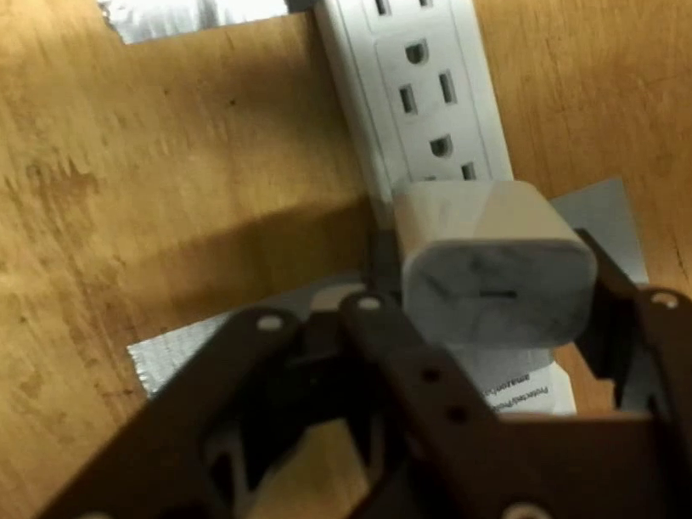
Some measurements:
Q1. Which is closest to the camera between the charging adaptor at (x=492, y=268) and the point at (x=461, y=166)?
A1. charging adaptor at (x=492, y=268)

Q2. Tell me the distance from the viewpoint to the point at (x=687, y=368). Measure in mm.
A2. 91

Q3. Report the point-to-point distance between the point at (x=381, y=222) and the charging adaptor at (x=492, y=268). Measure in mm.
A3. 68

